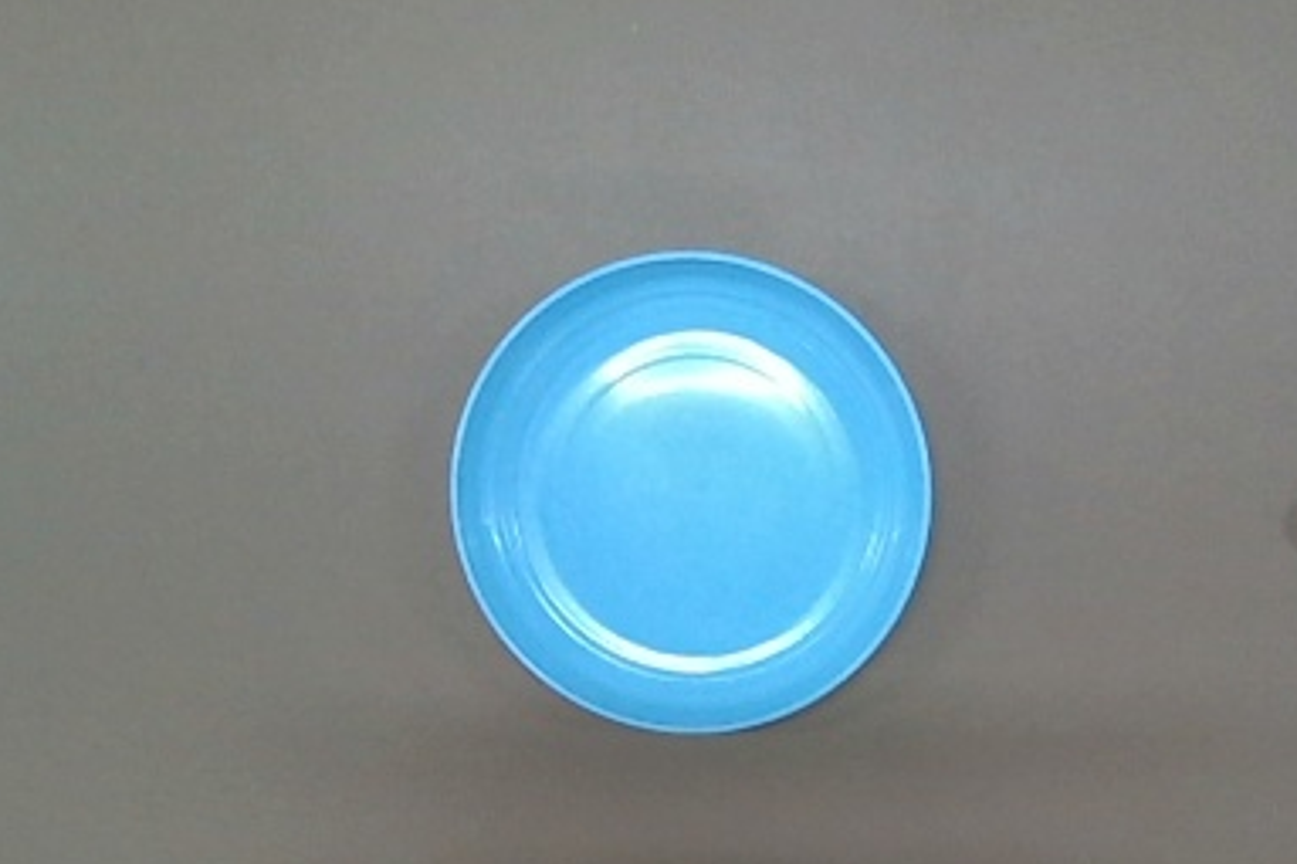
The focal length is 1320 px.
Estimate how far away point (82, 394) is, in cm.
55.5
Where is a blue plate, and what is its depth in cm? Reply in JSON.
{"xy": [692, 452], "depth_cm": 55.3}
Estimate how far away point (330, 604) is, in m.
0.57
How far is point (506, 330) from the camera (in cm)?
55.2
